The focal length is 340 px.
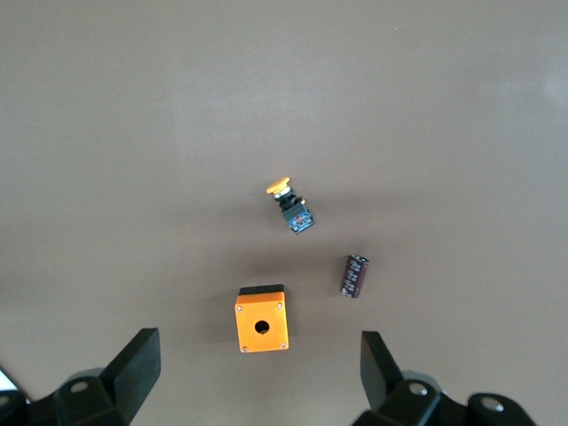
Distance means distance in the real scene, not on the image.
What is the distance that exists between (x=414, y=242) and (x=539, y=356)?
0.309 metres

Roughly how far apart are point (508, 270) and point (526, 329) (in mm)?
116

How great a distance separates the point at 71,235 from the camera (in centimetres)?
53.0

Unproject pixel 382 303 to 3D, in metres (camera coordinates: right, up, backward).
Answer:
(0.158, -0.147, -0.561)

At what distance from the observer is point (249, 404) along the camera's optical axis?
0.594 metres

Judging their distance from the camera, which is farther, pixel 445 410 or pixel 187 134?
pixel 187 134

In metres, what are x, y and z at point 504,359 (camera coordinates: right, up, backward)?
(0.375, -0.250, -0.584)

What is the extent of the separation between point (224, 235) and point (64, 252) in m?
0.255

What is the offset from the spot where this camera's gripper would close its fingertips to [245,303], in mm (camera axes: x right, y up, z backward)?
(-48, -68, -330)

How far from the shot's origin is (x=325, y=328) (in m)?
0.568

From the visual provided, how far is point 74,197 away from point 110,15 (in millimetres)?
266

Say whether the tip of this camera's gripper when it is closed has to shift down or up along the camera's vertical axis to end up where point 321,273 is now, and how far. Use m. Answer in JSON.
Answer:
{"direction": "down", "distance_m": 0.035}

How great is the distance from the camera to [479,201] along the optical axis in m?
0.529

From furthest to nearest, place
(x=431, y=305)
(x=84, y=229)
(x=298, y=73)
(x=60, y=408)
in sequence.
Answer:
(x=431, y=305) → (x=84, y=229) → (x=298, y=73) → (x=60, y=408)

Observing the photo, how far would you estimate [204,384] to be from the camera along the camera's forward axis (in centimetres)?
58.5

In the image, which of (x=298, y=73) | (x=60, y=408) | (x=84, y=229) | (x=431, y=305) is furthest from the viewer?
(x=431, y=305)

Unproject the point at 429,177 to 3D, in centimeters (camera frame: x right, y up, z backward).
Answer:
(21.7, 5.5, -52.1)

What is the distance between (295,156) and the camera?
511 mm

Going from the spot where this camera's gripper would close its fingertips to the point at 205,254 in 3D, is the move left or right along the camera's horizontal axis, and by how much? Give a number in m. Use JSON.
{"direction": "left", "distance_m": 0.116}

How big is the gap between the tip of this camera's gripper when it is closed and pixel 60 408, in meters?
0.084

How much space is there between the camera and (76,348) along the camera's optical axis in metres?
0.567

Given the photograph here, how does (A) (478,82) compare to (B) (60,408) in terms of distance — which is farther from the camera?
(A) (478,82)

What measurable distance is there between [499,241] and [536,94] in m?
0.226

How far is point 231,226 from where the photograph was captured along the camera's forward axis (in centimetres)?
53.1

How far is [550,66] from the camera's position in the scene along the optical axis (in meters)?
0.492

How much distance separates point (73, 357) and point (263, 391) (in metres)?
0.325
